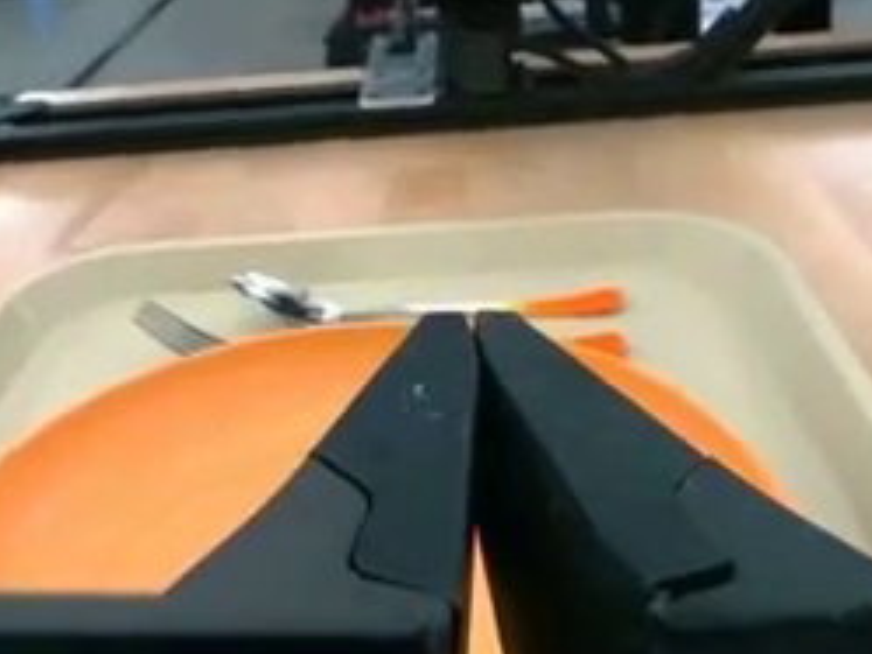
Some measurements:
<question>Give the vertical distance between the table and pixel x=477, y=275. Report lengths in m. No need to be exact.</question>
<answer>Roughly 0.00 m.</answer>
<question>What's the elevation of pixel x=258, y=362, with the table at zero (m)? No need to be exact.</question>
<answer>Roughly 0.03 m.</answer>
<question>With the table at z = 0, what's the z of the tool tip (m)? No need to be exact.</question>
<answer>Roughly 0.19 m.</answer>
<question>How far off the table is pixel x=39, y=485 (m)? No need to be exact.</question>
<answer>Roughly 0.03 m.</answer>
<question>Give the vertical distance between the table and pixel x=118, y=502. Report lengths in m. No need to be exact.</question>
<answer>Roughly 0.02 m.</answer>
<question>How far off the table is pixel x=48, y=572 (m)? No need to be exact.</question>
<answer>Roughly 0.02 m.</answer>
